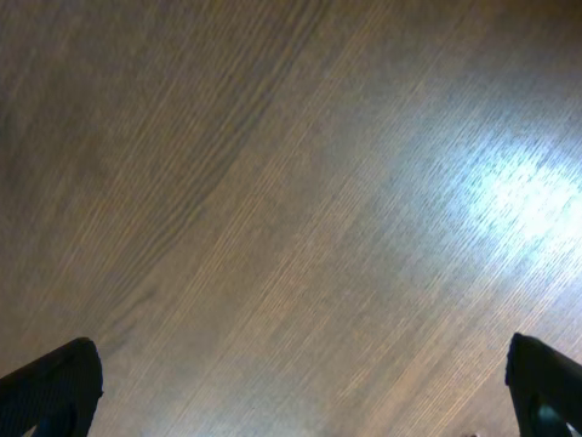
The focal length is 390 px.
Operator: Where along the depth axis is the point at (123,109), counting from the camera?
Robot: 273 mm
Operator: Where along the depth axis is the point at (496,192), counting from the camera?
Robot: 303 mm
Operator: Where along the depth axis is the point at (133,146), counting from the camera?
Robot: 279 mm
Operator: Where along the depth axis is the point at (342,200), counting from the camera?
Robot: 298 mm
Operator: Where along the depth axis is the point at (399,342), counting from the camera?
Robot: 332 mm
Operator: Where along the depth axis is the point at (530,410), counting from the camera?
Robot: 85 mm
